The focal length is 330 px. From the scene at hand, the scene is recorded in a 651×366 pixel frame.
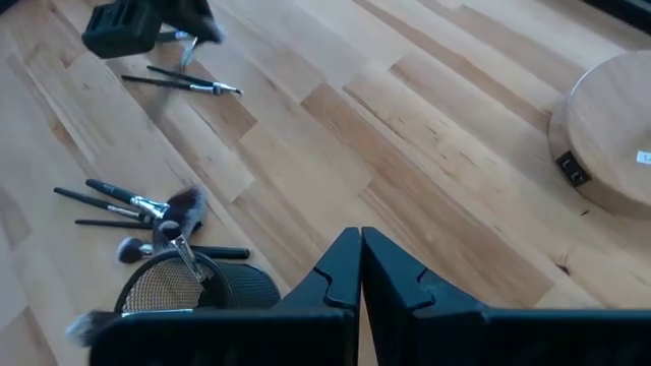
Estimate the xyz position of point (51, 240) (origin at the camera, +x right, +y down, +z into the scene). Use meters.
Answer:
(-0.314, 0.065, 0.363)

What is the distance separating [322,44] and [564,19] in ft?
0.821

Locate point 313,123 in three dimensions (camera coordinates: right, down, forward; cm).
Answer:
(-1.9, -6.2, 34.7)

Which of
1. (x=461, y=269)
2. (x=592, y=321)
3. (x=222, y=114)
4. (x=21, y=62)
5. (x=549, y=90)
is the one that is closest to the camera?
(x=592, y=321)

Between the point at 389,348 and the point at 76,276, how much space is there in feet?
1.303

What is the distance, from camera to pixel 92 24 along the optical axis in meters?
0.246

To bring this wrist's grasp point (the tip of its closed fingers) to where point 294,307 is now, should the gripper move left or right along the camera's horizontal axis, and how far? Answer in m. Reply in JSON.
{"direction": "left", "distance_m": 0.017}

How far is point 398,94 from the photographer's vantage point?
1.114ft

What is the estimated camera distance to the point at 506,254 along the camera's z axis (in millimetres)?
278

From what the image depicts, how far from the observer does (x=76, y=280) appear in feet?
1.126

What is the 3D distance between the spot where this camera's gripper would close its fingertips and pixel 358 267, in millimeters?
35

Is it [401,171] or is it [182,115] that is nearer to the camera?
[401,171]

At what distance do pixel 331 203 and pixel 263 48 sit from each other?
0.208 m

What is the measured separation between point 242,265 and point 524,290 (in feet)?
0.800

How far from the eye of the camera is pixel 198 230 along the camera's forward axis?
33.5cm

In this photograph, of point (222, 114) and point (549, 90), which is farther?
point (222, 114)

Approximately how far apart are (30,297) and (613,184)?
56.1 centimetres

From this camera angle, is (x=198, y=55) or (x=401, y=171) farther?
(x=198, y=55)

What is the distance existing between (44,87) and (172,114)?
0.681 ft

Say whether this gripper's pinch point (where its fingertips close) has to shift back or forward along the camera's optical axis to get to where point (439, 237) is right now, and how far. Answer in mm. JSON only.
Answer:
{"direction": "forward", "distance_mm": 183}

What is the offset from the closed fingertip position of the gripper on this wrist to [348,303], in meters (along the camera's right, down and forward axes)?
(-0.007, 0.004, -0.049)

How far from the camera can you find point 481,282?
0.276 meters

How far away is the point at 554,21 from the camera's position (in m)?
0.332

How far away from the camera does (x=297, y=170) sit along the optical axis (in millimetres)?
335

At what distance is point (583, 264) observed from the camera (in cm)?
26.6

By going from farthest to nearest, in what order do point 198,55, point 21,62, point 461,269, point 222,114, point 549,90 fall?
1. point 21,62
2. point 198,55
3. point 222,114
4. point 549,90
5. point 461,269

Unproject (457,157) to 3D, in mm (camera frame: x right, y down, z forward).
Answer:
(118, -24, 310)
